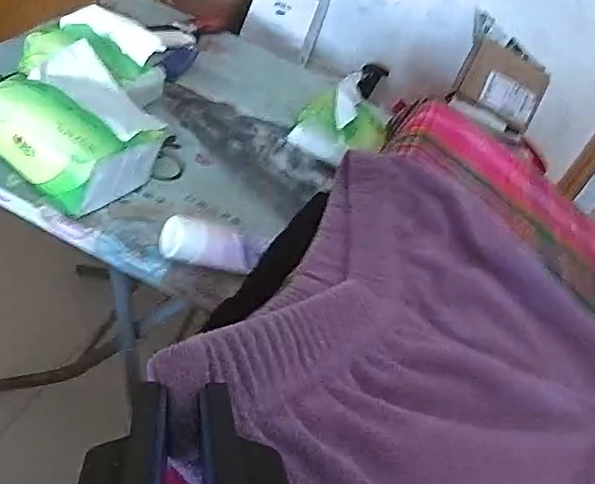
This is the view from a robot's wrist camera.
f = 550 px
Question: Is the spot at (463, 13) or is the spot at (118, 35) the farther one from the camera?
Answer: The spot at (463, 13)

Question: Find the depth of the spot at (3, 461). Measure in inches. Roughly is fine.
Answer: 27 in

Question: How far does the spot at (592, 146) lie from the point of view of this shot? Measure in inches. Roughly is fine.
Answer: 51 in

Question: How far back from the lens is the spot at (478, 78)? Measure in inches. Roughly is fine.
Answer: 46 in

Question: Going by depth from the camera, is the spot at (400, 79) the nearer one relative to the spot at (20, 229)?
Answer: No

